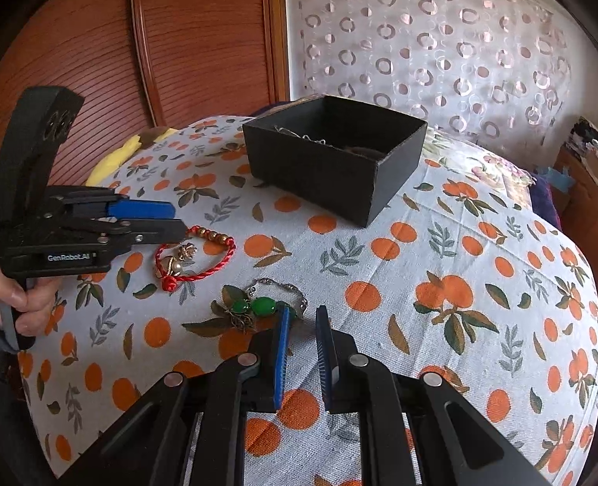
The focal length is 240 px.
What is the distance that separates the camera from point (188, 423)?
54 millimetres

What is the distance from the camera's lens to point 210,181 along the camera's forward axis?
0.762 ft

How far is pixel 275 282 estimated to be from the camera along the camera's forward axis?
147mm

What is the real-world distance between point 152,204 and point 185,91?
2.883 ft

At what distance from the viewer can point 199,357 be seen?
11.4 cm

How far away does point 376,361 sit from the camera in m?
0.07

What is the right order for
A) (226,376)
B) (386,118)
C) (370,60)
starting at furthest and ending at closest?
(370,60), (386,118), (226,376)

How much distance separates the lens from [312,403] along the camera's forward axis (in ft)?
0.32

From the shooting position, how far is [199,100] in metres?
0.82

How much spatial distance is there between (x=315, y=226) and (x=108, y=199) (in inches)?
6.88

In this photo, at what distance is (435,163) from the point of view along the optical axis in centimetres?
24.3

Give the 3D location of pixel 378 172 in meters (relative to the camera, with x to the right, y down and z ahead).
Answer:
(0.048, -0.043, 0.137)

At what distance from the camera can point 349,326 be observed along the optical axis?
12.4 cm

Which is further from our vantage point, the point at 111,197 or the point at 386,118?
the point at 386,118

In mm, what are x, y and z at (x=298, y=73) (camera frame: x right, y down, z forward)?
(-16, -1621, 1865)

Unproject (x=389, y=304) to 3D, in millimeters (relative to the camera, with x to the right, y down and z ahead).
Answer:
(54, 36, 131)

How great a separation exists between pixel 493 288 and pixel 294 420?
159 millimetres

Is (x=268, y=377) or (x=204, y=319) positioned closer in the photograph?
(x=268, y=377)

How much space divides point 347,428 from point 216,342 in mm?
84

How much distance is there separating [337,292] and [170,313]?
0.11m

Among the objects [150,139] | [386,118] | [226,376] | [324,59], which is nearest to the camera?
[226,376]

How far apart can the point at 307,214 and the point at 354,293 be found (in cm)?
7.6
